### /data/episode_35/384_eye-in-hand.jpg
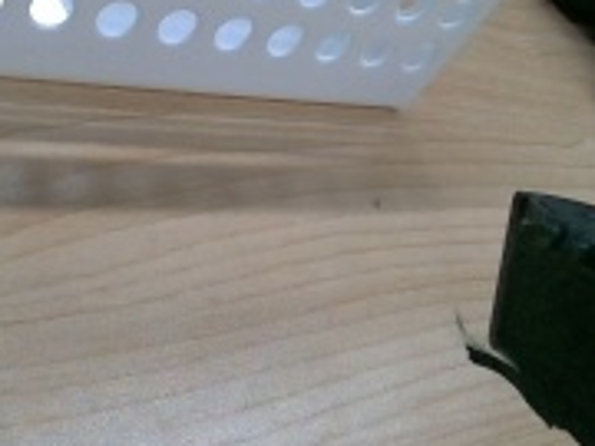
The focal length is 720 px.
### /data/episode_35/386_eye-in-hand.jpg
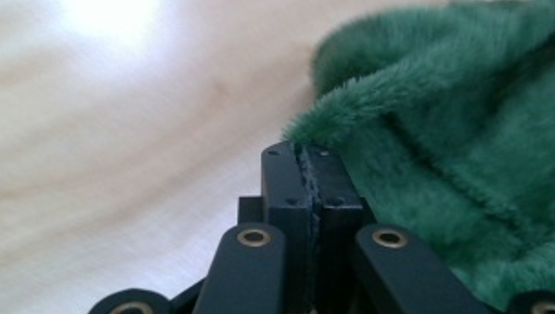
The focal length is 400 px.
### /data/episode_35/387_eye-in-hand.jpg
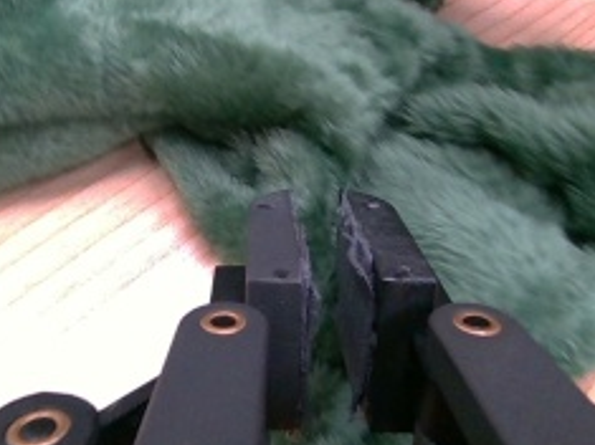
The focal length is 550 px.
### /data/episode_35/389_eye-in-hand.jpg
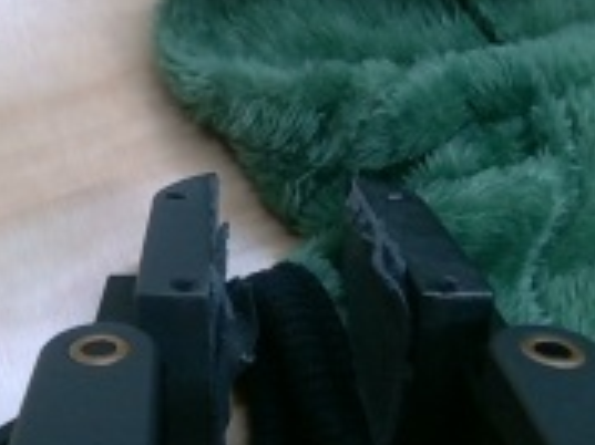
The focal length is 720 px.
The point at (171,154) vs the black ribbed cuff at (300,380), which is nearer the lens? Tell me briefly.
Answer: Pretty sure it's the black ribbed cuff at (300,380).
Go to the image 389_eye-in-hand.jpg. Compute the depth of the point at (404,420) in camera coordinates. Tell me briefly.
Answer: I'd estimate 7.9 centimetres.
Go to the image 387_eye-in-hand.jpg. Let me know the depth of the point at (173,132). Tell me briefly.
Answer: It's roughly 11.9 centimetres from the lens.
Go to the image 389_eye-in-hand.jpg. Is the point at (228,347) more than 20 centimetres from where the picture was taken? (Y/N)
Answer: N
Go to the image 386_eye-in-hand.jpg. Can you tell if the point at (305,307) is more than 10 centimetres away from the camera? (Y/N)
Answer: N
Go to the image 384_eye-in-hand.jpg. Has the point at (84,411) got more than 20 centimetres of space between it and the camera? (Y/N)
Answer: N
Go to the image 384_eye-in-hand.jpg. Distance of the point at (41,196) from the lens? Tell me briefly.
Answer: I'd say 14.3 centimetres.
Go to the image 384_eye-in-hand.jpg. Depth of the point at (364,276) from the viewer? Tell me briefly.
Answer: Roughly 17.6 centimetres from the viewpoint.
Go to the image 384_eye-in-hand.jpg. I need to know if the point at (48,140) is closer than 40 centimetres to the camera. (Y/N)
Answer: Y
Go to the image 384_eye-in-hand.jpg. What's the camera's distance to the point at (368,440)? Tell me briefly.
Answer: About 14.6 centimetres.
